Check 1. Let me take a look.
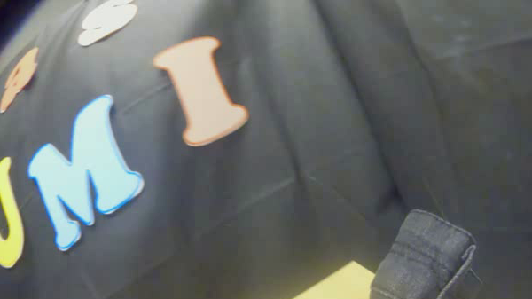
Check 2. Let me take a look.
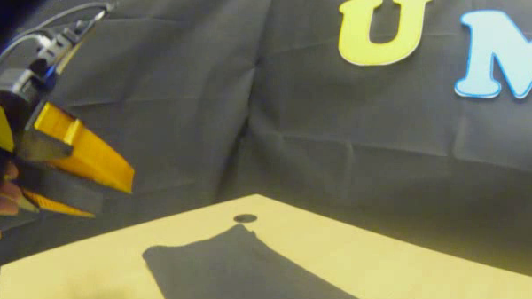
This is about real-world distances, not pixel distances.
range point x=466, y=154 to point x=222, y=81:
98.5 cm.
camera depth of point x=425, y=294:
29.5 cm.
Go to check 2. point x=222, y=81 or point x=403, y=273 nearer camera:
Point x=403, y=273.
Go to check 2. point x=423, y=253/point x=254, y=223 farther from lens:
Point x=254, y=223.
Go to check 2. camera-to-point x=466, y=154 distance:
52.1 cm.
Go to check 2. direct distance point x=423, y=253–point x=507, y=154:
31.8 cm.
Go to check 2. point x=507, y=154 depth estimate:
44.3 cm.
